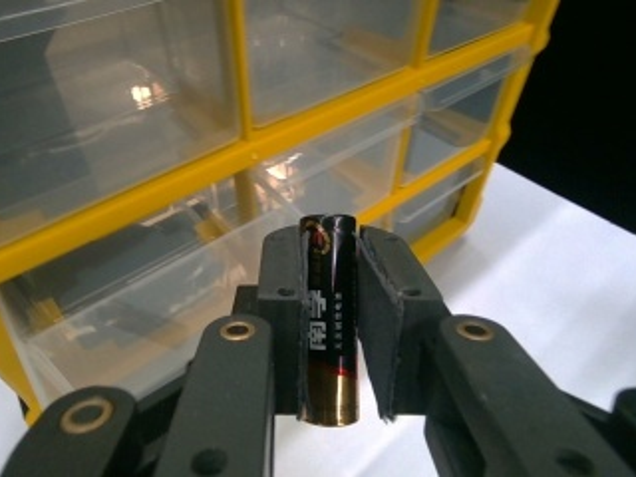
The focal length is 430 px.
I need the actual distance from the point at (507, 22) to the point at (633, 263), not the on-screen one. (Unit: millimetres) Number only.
288
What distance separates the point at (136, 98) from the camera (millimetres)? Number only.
152
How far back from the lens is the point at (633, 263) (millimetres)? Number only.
448
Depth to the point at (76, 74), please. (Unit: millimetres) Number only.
134
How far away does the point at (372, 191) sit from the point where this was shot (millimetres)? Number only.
302
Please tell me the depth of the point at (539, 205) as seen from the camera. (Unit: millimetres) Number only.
504
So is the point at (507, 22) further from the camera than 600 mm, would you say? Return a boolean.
False
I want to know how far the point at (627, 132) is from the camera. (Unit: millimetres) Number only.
676
